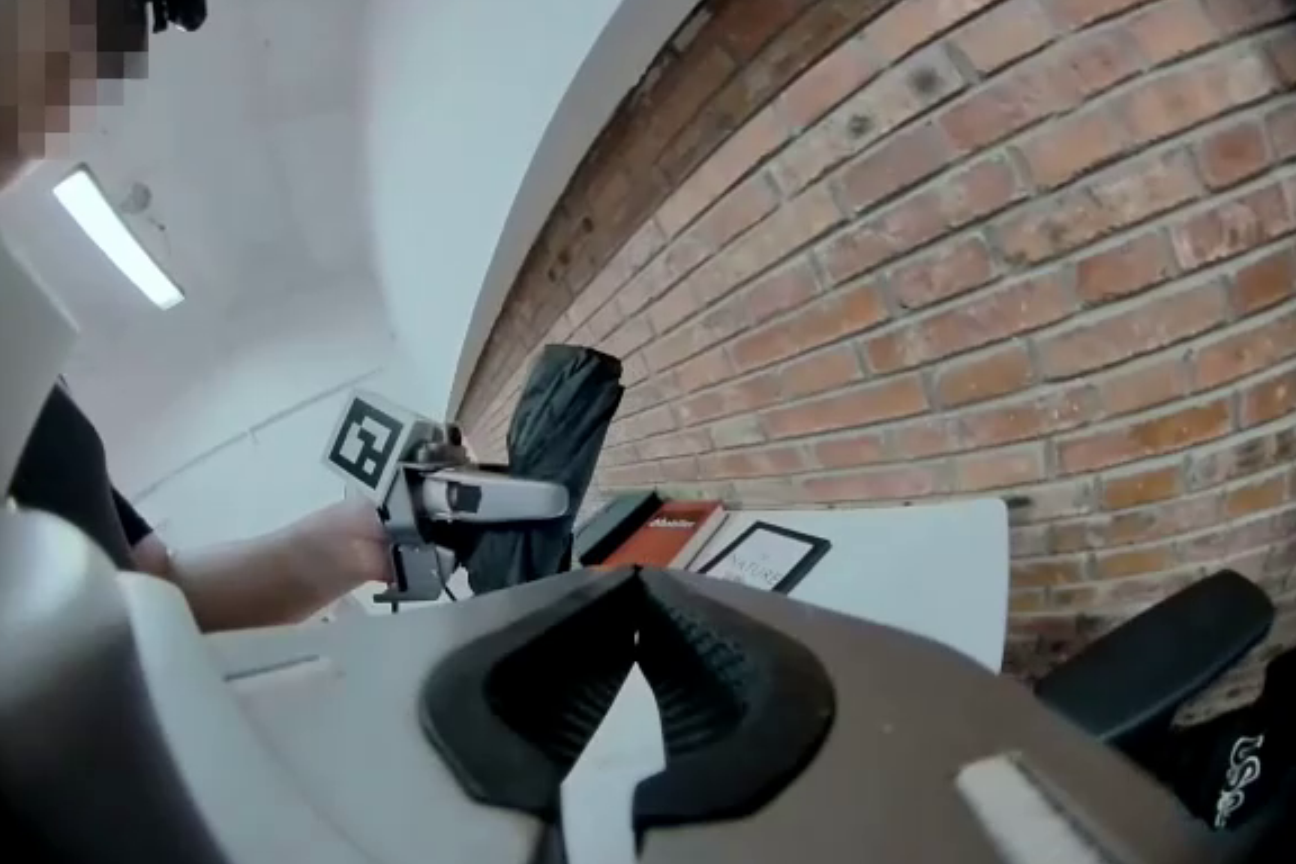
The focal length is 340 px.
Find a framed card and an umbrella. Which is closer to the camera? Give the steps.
Framed card: pixel (766, 556), depth: about 45.2 cm
Umbrella: pixel (554, 430), depth: about 23.9 cm
Compare the depths: 23.9 < 45.2
Answer: umbrella
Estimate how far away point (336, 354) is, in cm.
225.7
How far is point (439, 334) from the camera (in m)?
1.253
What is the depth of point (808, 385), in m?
0.437
